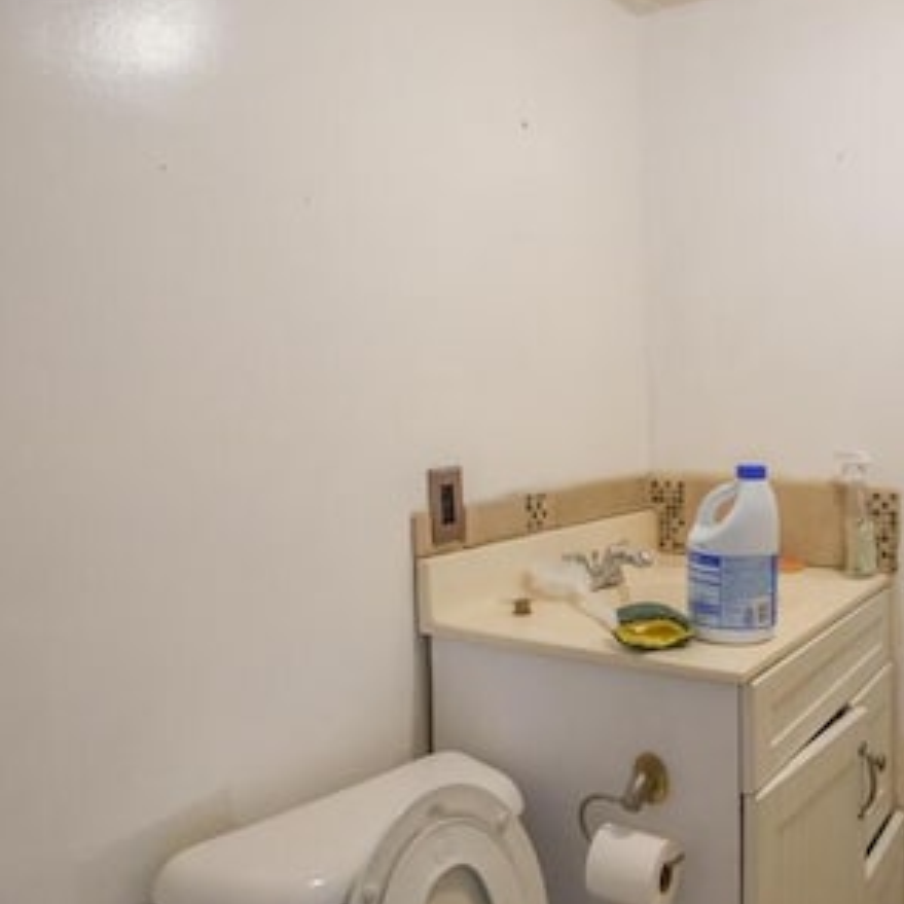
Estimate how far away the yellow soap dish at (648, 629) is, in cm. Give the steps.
Opposite edges: (612, 628), (692, 628)
Actual size: about 11.5 cm
Size in pixels = 692 - 612 = 80 px
Focal length: about 980 px
Distance = focal length * actual size / size in pixels = 980 * 11.5 / 80 = 140.9 cm
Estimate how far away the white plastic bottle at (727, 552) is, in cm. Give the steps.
Opposite edges: (742, 462), (742, 643)
Actual size: about 26.0 cm
Size in pixels = 643 - 462 = 181 px
Distance = focal length * actual size / size in pixels = 980 * 26.0 / 181 = 140.8 cm
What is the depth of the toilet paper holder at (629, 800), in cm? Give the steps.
Opposite edges: (580, 832), (666, 765)
Actual size: about 15.5 cm
Size in pixels = sqrt((666 - 580)^2 + (832 - 765)^2) = 109 px
Distance = focal length * actual size / size in pixels = 980 * 15.5 / 109 = 139.4 cm
